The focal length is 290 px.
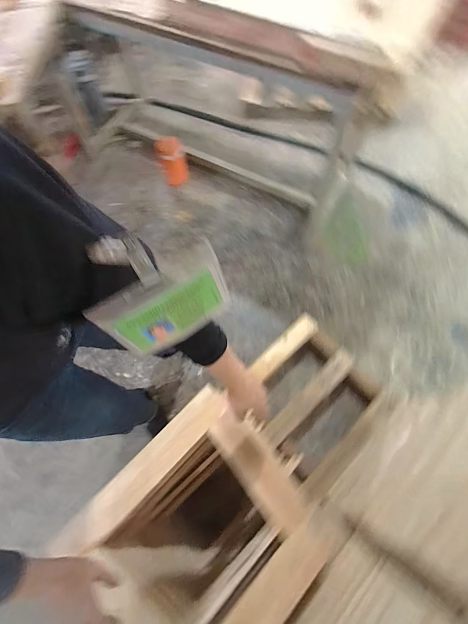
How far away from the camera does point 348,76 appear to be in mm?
849

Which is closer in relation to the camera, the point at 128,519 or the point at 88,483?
the point at 128,519

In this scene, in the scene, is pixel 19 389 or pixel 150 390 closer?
pixel 19 389

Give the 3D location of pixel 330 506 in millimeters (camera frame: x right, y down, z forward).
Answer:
(302, 610, 921)

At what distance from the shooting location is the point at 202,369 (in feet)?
4.37

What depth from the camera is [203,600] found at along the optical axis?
0.64m

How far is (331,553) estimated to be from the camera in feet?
2.33

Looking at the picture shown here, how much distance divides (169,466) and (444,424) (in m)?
0.73

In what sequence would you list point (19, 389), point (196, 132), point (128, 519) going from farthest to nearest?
point (196, 132)
point (128, 519)
point (19, 389)

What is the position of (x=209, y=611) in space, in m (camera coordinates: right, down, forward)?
(-0.050, 0.610, 0.599)

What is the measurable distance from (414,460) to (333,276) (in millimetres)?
966

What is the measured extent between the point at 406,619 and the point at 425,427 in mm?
550

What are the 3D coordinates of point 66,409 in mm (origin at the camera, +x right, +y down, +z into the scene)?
(-329, 191, 577)

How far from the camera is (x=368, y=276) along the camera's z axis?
1.66m

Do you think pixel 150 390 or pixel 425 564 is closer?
pixel 425 564

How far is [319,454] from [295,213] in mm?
1214

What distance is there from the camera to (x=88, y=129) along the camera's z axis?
1902 mm

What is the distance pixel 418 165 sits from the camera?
2.04 metres

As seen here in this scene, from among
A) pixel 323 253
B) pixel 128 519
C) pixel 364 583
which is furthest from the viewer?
pixel 323 253

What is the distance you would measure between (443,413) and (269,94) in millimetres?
2064

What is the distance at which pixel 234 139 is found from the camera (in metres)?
2.00

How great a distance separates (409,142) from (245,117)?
3.694ft

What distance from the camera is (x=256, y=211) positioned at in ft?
5.57
